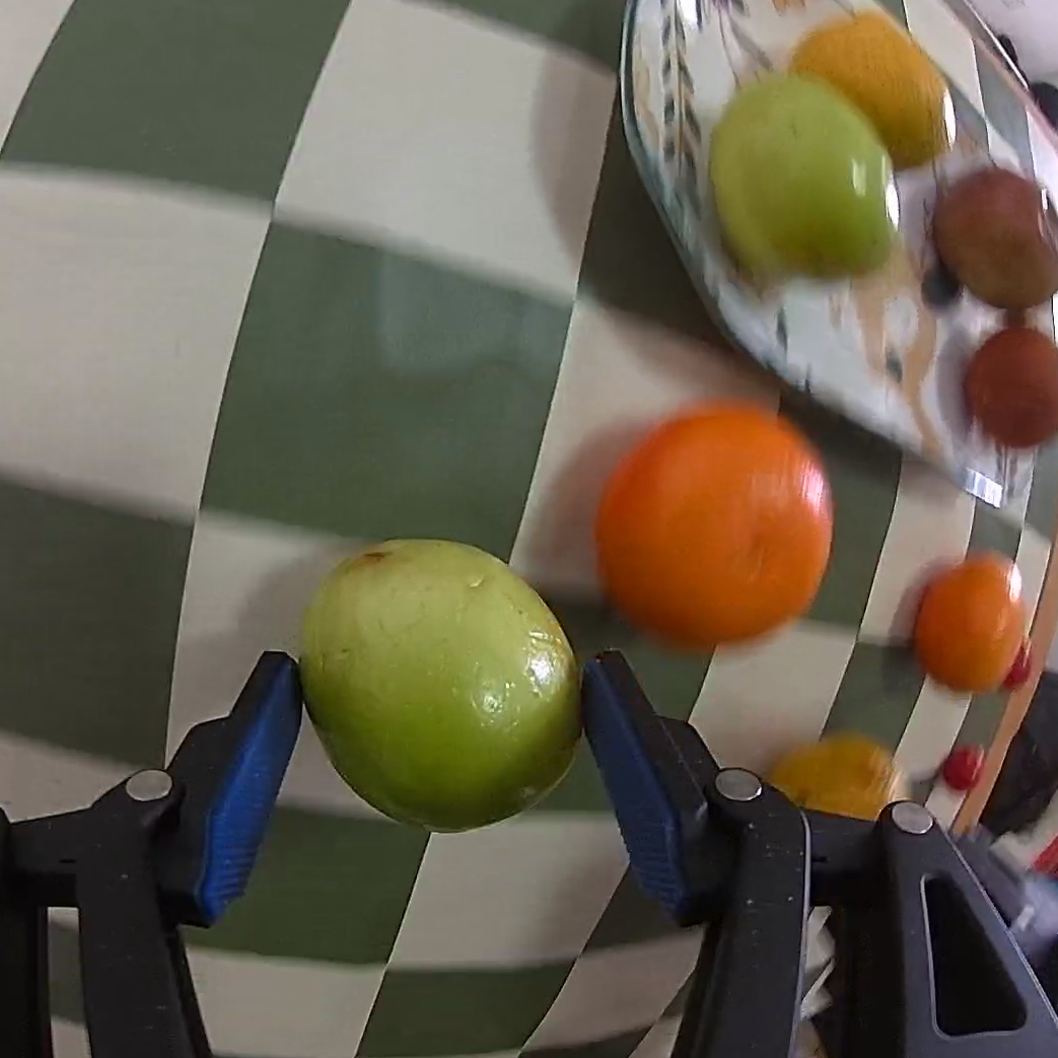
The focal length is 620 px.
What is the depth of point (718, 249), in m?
0.140
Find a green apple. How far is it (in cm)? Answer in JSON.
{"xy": [441, 688], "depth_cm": 9.8}
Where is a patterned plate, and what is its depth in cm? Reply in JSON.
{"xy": [717, 14], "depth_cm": 13.6}
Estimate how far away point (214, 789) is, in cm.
7.3
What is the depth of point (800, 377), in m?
0.143
